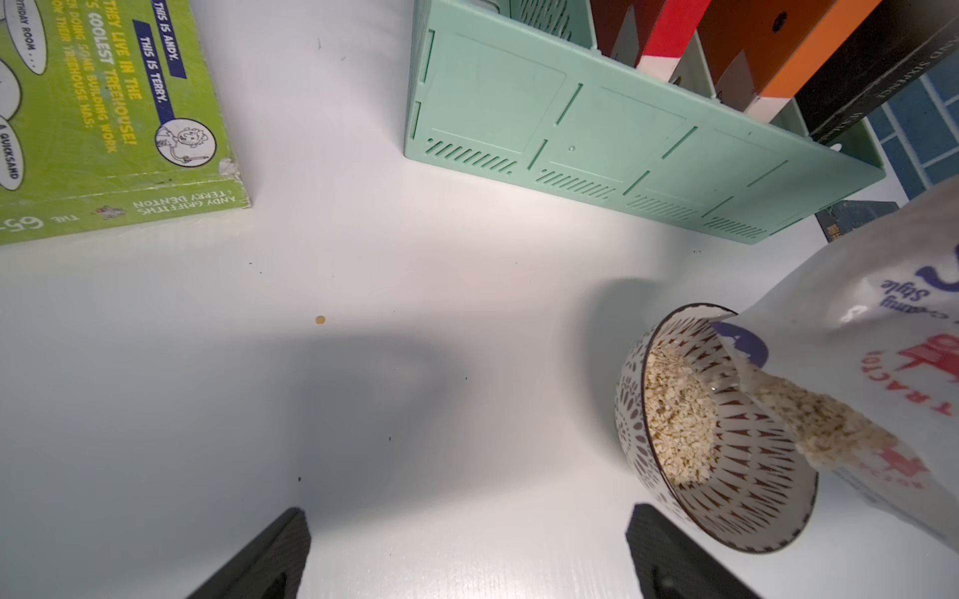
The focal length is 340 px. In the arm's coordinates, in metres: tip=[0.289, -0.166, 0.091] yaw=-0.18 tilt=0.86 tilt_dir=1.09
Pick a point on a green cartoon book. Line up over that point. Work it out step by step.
Green cartoon book: pixel (115, 144)
Spot straight below the gripper: (416, 484)
Gap right in the picture ≈ -0.141 m
Gap up in the picture ≈ 0.130 m
Picture right, in the arm's axes = (cos(yaw), sin(yaw)) = (cos(-0.18), sin(-0.18)) = (0.984, -0.179)
Picture up, in the arm's axes = (-sin(yaw), cos(yaw)) = (0.179, 0.984)
Move = gap right × picture right + gap up × picture up = -0.141 × (0.984, -0.179) + 0.130 × (0.179, 0.984) = (-0.115, 0.153) m
New position = tip + move = (0.289, -0.166) + (-0.115, 0.153) = (0.174, -0.013) m
Length of the move = √((-0.115)² + 0.153²) = 0.191 m
Lined up before moving (within 0.02 m)? 0.191 ≥ 0.02, so no
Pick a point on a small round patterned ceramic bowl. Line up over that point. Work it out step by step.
Small round patterned ceramic bowl: pixel (750, 508)
Spot straight below the gripper: (416, 484)
Gap right in the picture ≈ 0.166 m
Gap up in the picture ≈ -0.012 m
Picture right, in the arm's axes = (cos(yaw), sin(yaw)) = (cos(-0.18), sin(-0.18)) = (0.984, -0.179)
Picture up, in the arm's axes = (-sin(yaw), cos(yaw)) = (0.179, 0.984)
Move = gap right × picture right + gap up × picture up = 0.166 × (0.984, -0.179) + (-0.012) × (0.179, 0.984) = (0.161, -0.042) m
New position = tip + move = (0.289, -0.166) + (0.161, -0.042) = (0.450, -0.208) m
Length of the move = √(0.161² + (-0.042)²) = 0.166 m
Lined up before moving (within 0.02 m)? 0.166 ≥ 0.02, so no
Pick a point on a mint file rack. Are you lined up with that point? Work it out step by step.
Mint file rack: pixel (531, 113)
Spot straight below the gripper: (416, 484)
Gap right in the picture ≈ 0.044 m
Gap up in the picture ≈ 0.180 m
Picture right, in the arm's axes = (cos(yaw), sin(yaw)) = (cos(-0.18), sin(-0.18)) = (0.984, -0.179)
Picture up, in the arm's axes = (-sin(yaw), cos(yaw)) = (0.179, 0.984)
Move = gap right × picture right + gap up × picture up = 0.044 × (0.984, -0.179) + 0.180 × (0.179, 0.984) = (0.076, 0.169) m
New position = tip + move = (0.289, -0.166) + (0.076, 0.169) = (0.365, 0.003) m
Length of the move = √(0.076² + 0.169²) = 0.185 m
Lined up (within 0.02 m)? 0.185 ≥ 0.02, so no
